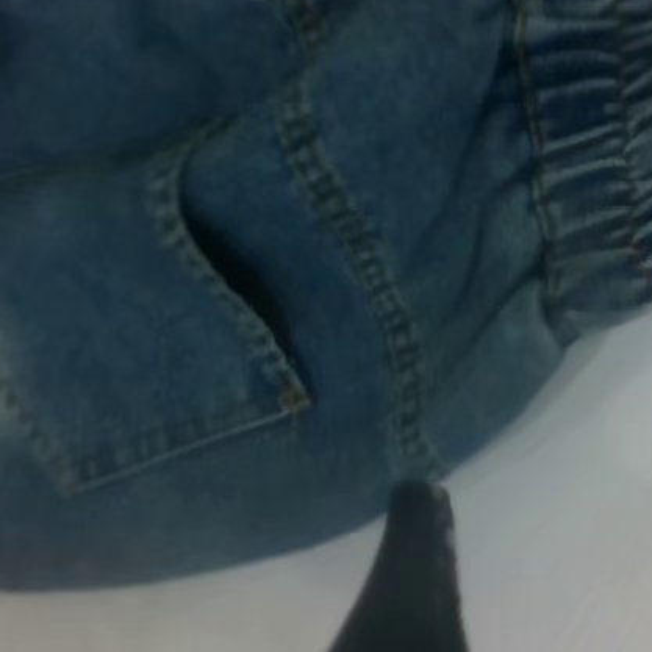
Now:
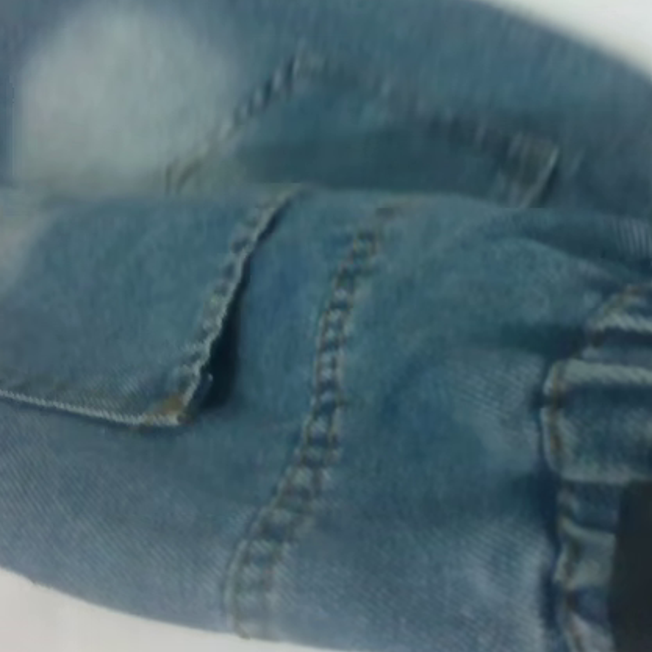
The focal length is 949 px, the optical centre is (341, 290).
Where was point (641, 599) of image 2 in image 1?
on the gripper
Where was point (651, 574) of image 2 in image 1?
on the gripper
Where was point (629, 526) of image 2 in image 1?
on the gripper
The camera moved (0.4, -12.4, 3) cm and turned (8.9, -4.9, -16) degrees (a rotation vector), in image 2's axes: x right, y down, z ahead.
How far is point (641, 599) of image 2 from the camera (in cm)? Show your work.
In image 1: it moves with the camera, so can't triangulate
Depth by eye ~ 9.5 cm
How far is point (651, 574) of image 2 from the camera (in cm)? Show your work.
In image 1: it moves with the camera, so can't triangulate
Depth by eye ~ 9.9 cm
